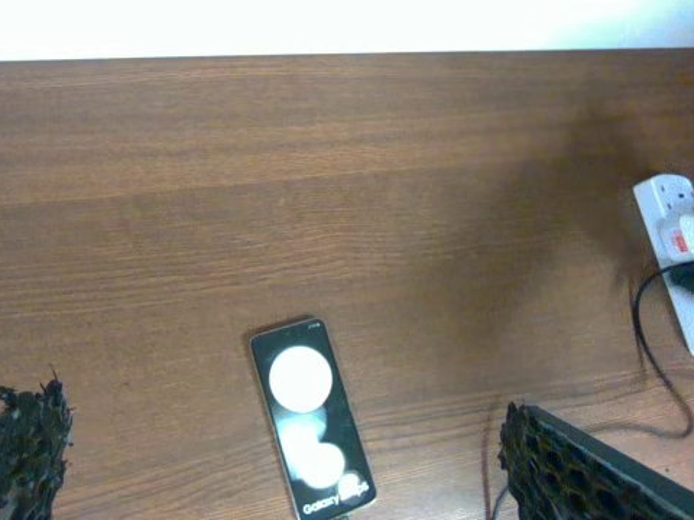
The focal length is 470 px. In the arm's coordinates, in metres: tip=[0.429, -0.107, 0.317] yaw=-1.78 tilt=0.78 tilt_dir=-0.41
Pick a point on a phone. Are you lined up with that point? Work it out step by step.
Phone: pixel (330, 481)
Spot straight below the gripper: (219, 411)
Error right in the picture ≈ 0.097 m
Error up in the picture ≈ -0.057 m
Picture right, in the arm's axes = (cos(yaw), sin(yaw)) = (cos(-1.78), sin(-1.78)) = (-0.208, -0.978)
Picture up, in the arm's axes = (-sin(yaw), cos(yaw)) = (0.978, -0.208)
Move = error right * picture right + error up * picture up = 0.097 * (-0.208, -0.978) + (-0.057) * (0.978, -0.208) = (-0.076, -0.083) m
New position = tip + move = (0.429, -0.107) + (-0.076, -0.083) = (0.353, -0.190) m
Length of the move = sqrt((-0.076)^2 + (-0.083)^2) = 0.113 m
Lined up (within 0.02 m)? 0.113 >= 0.02, so no
